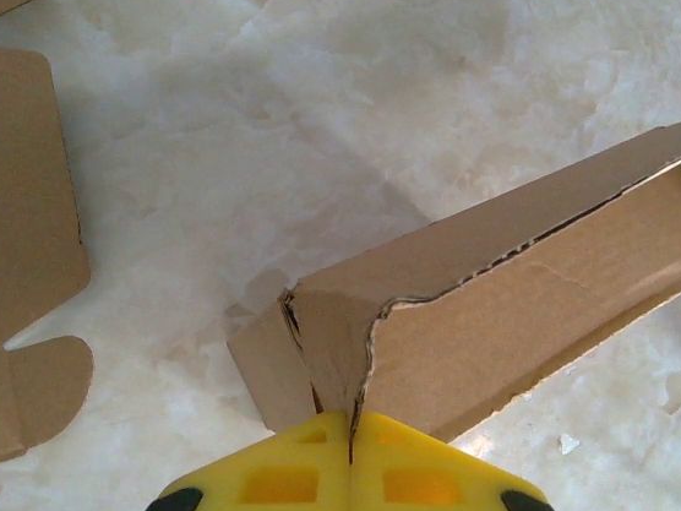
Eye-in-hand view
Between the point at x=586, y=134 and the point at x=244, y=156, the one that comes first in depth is the point at x=244, y=156.
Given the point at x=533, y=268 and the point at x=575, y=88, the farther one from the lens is the point at x=575, y=88.
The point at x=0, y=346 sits 8.7 inches from the camera.
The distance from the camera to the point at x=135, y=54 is 10.7 inches.
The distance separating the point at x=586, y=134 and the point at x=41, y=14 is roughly 14.5 inches.
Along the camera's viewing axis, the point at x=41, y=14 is 10.2 inches out.
